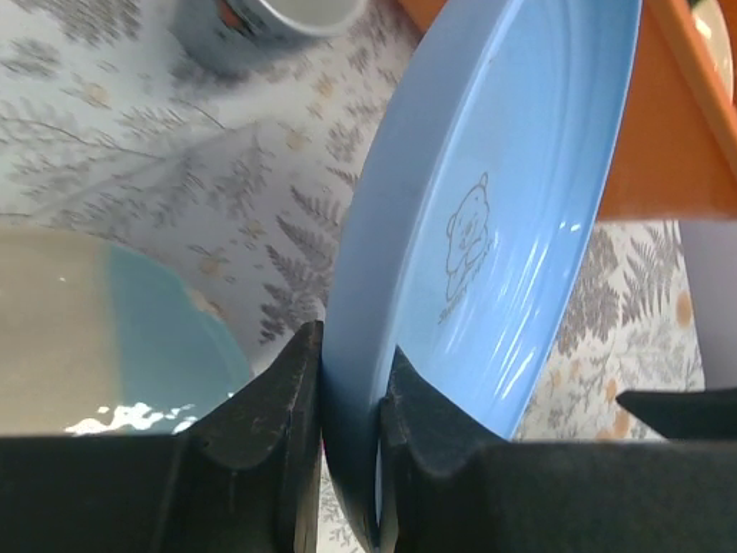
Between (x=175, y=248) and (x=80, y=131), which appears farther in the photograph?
(x=175, y=248)

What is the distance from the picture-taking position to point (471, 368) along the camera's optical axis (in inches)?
8.80

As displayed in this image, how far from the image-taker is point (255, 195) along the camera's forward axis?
0.999ft

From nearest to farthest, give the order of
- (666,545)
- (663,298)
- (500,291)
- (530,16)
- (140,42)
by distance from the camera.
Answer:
1. (666,545)
2. (530,16)
3. (500,291)
4. (140,42)
5. (663,298)

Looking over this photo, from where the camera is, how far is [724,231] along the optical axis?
63.8 centimetres

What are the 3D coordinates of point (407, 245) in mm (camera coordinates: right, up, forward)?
(6, 5, 91)

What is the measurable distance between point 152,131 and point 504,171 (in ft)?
0.568

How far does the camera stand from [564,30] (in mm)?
188

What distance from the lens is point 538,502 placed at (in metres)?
0.032

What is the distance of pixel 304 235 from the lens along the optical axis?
324 mm

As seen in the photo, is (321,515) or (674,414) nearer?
(321,515)

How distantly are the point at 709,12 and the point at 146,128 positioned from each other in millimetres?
430

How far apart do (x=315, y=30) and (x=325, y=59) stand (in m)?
0.116

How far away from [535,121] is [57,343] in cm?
20.8

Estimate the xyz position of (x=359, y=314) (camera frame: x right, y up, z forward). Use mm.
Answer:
(-2, -7, 99)

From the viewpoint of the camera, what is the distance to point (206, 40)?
25.5 centimetres

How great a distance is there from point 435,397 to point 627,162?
319 millimetres

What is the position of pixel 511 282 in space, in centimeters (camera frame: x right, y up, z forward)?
(6.0, -0.3, 23.8)

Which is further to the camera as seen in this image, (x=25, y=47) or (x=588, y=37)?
(x=25, y=47)

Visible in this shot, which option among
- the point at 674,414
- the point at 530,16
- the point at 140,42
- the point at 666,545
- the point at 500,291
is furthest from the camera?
the point at 674,414

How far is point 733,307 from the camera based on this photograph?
660 millimetres

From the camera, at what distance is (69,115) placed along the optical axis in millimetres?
246

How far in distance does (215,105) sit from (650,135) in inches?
9.72
